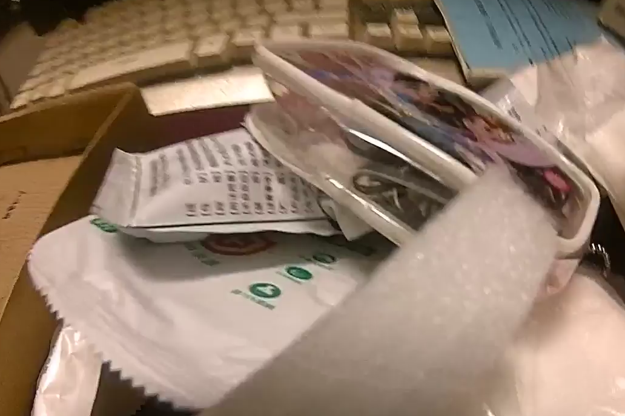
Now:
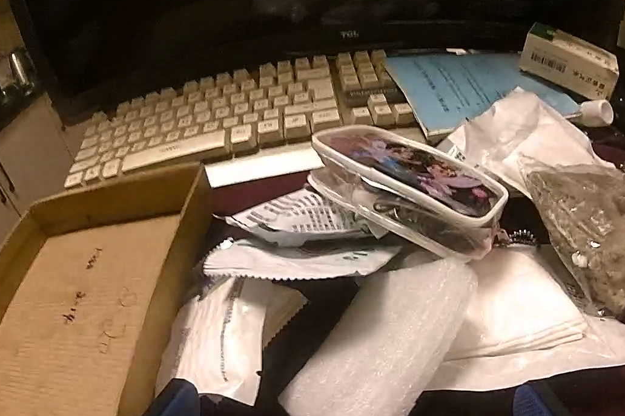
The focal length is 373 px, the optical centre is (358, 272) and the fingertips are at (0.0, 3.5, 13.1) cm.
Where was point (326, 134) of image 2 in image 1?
[293, 46]
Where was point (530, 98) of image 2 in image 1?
[620, 57]
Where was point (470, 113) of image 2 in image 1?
[533, 57]
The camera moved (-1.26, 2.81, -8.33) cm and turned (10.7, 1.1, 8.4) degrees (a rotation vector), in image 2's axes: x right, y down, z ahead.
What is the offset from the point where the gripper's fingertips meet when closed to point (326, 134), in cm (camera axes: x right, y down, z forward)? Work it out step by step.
Match in image 1: (293, 46)
Lens distortion: too large to triangulate
Depth by eye ≈ 17.7 cm
Right of the camera ≈ -1.6 cm
Down from the camera ≈ -6.9 cm
Offset = (right, down, depth) - fingertips = (-1.6, -6.9, 17.7) - (0.0, 3.5, 13.1) = (-1.6, -10.4, 4.6) cm
Between the fingers? no
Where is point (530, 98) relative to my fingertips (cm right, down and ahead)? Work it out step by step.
Match in image 1: (620, 57)
Lens distortion: too large to triangulate
Depth by eye ≈ 23.5 cm
Right of the camera ≈ 12.9 cm
Down from the camera ≈ -13.0 cm
Offset = (right, down, depth) - fingertips = (12.9, -13.0, 23.5) - (0.0, 3.5, 13.1) = (12.9, -16.5, 10.4) cm
Between the fingers? no
